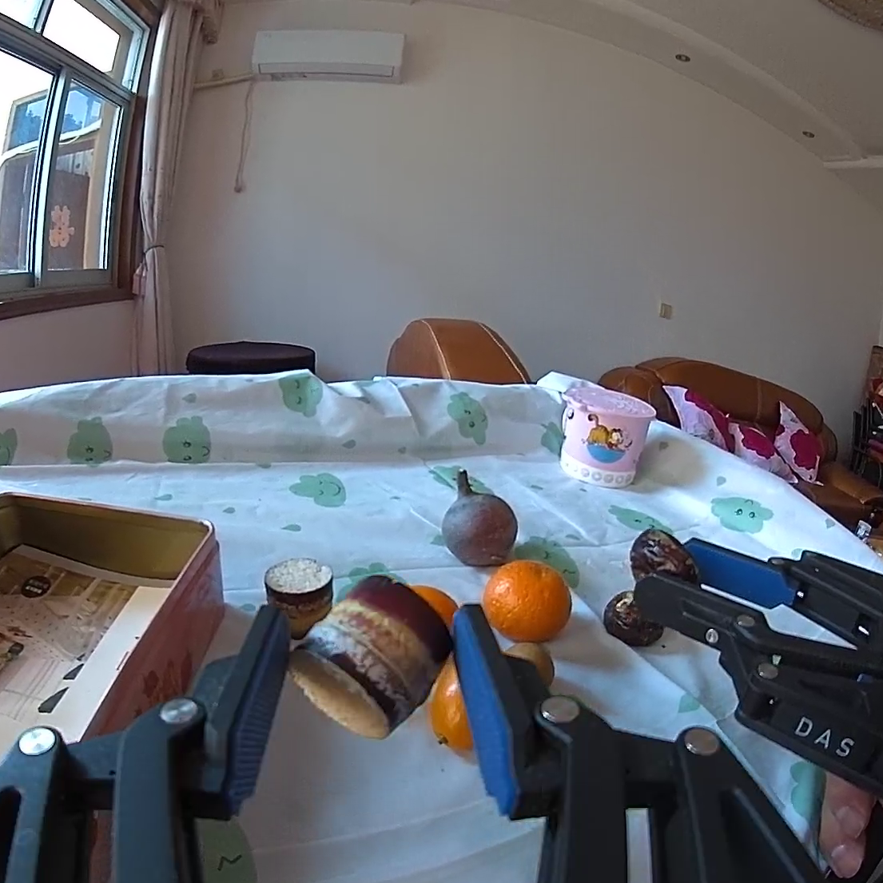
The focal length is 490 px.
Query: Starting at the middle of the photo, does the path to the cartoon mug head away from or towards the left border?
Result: away from
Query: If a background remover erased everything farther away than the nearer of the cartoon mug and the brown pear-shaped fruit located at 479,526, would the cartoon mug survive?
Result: no
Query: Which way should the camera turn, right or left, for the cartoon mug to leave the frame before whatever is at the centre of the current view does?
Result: left
